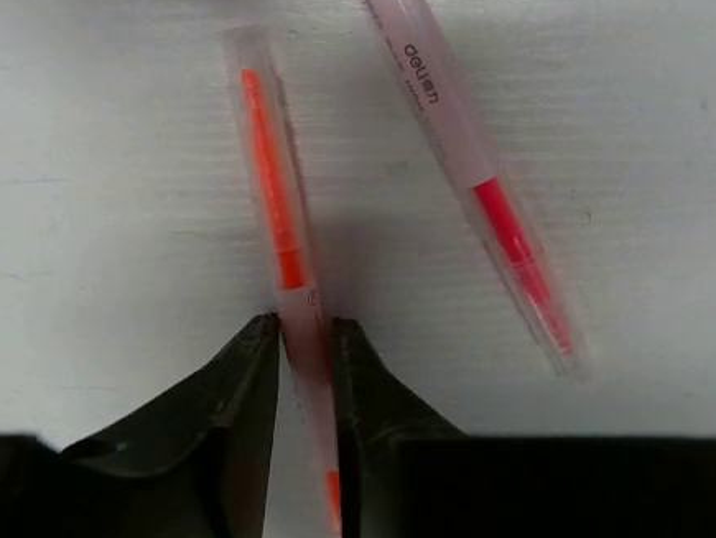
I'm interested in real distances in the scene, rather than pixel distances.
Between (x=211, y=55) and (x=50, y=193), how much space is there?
0.049 m

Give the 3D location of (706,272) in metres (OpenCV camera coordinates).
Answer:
(0.075, 0.001, 0.141)

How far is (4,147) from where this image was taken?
137 millimetres

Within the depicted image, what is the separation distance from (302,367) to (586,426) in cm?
6.9

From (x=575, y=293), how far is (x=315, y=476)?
78mm

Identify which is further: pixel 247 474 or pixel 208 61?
pixel 208 61

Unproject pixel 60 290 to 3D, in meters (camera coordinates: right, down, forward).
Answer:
(-0.071, 0.005, 0.150)

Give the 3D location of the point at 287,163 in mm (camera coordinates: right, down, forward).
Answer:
(-15, -22, 136)

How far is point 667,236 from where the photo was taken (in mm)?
139

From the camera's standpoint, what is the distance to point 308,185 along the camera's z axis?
13.8 centimetres

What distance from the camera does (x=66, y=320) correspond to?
152 millimetres

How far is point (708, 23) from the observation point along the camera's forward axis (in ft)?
0.405

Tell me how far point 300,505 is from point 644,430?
3.44 inches

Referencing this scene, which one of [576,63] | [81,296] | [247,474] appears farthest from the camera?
[81,296]

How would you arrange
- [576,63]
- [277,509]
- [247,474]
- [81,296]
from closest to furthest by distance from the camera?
[247,474] < [576,63] < [81,296] < [277,509]

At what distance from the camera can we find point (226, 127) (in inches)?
5.27

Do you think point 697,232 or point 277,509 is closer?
point 697,232

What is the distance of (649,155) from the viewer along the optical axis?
0.133 meters

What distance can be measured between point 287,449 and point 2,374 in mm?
75

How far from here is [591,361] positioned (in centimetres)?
15.0

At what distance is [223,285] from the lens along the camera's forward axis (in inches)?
5.80

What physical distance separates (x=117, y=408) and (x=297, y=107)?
89 millimetres
